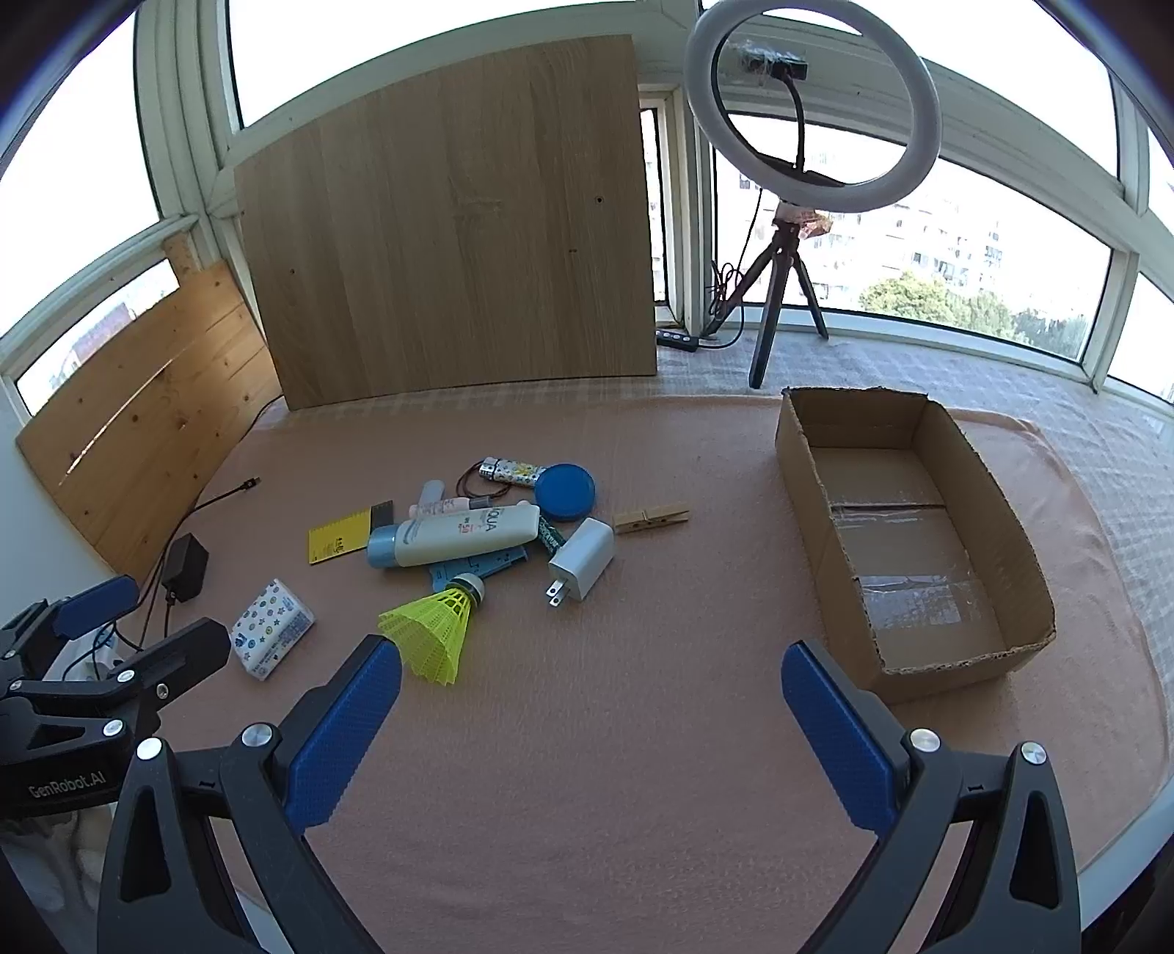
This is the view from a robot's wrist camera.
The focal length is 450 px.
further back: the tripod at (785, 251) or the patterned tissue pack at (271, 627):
The tripod.
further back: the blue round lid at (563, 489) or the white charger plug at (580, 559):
The blue round lid.
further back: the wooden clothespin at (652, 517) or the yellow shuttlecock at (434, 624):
The wooden clothespin.
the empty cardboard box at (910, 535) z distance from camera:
12.0in.
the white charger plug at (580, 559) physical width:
1.3in.
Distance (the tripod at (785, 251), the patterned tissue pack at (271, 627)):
24.4in.
